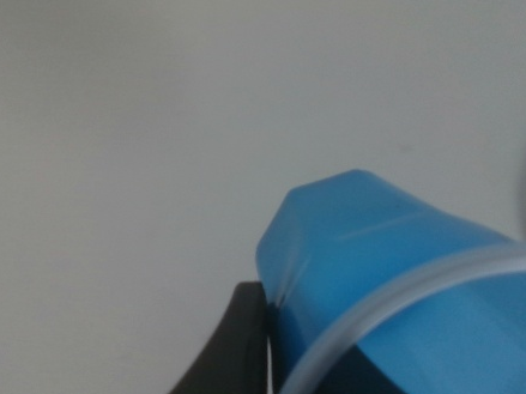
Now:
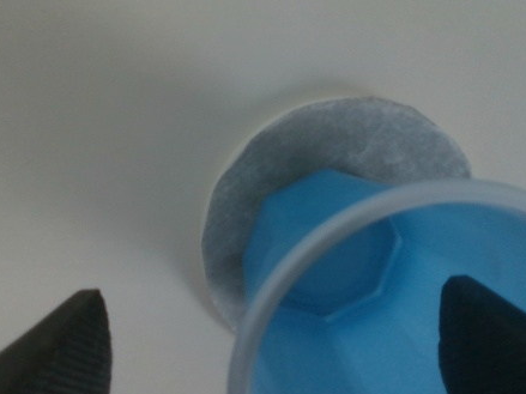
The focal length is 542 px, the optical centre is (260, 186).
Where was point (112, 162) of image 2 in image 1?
[524, 105]
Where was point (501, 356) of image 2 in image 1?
on the gripper
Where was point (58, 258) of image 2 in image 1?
[469, 159]
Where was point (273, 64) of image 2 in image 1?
out of view
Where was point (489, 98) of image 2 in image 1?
out of view
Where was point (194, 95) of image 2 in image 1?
out of view
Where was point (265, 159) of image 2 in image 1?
out of view
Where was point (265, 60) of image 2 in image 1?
out of view
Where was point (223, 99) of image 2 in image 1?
out of view
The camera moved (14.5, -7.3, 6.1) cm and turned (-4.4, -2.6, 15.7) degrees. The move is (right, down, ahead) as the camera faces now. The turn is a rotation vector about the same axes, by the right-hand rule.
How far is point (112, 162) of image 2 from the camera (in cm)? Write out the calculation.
Match in image 1: (524, 105)
Lens distortion: small
Corrected for the turn = (524, 105) rotated by (4.4, 2.6, -15.7) degrees = (521, -15)
Shift in x = 521 - 112 = 409 px
Pixels from centre = 521 - 260 = 261 px
Depth = (focal length × move right - pixels from centre × move ahead) / shift = (542 × 14.5 - 261 × 6.1) / 409 = (7859 - 1592.1) / 409 = 6266.9 / 409 = 15.3 cm
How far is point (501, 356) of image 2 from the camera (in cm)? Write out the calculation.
Match in image 1: it moves with the camera, so can't triangulate
Estimated depth ≈ 9.2 cm
